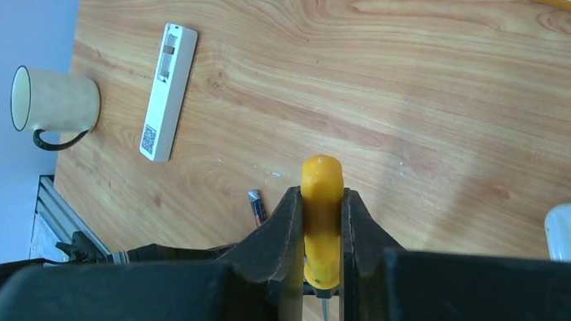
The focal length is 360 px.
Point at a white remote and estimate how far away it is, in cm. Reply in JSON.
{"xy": [168, 92], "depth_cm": 38.0}
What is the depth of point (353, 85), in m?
0.263
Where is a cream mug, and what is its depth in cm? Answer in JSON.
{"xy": [55, 102], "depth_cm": 47.6}
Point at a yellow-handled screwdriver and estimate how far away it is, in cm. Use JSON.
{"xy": [321, 184], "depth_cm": 12.5}
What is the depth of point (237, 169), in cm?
33.9
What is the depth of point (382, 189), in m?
0.248
